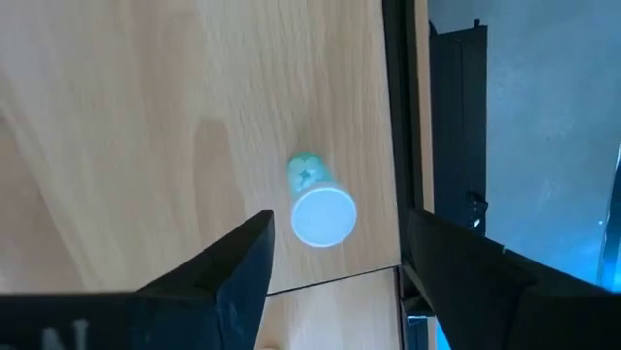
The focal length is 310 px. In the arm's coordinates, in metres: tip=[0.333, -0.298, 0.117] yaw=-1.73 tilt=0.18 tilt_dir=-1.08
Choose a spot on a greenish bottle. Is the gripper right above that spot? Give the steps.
Greenish bottle: pixel (320, 206)
Where the gripper would land: (331, 212)
Offset right in the picture: about -0.005 m
Offset up in the picture: about 0.003 m
Picture right, in the arm's axes = (cos(yaw), sin(yaw)) = (cos(-1.73), sin(-1.73)) = (-0.159, -0.987)
Picture up, in the arm's axes = (-sin(yaw), cos(yaw)) = (0.987, -0.159)
Move = offset right * picture right + offset up * picture up = -0.005 * (-0.159, -0.987) + 0.003 * (0.987, -0.159) = (0.004, 0.004) m
Target = tip + move = (0.333, -0.298) + (0.004, 0.004) = (0.337, -0.294) m
Distance to move = sqrt(0.004^2 + 0.004^2) = 0.006 m
Lined up (within 0.02 m)? 0.006 < 0.02, so yes
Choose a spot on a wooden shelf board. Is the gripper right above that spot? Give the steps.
Wooden shelf board: pixel (146, 116)
Where the gripper would land: (331, 212)
Offset right in the picture: about -0.084 m
Offset up in the picture: about 0.033 m
Picture right, in the arm's axes = (cos(yaw), sin(yaw)) = (cos(-1.73), sin(-1.73)) = (-0.159, -0.987)
Picture up, in the arm's axes = (-sin(yaw), cos(yaw)) = (0.987, -0.159)
Move = offset right * picture right + offset up * picture up = -0.084 * (-0.159, -0.987) + 0.033 * (0.987, -0.159) = (0.046, 0.078) m
Target = tip + move = (0.333, -0.298) + (0.046, 0.078) = (0.379, -0.220) m
Distance to move = sqrt(0.046^2 + 0.078^2) = 0.091 m
Lined up (within 0.02 m)? 0.091 >= 0.02, so no
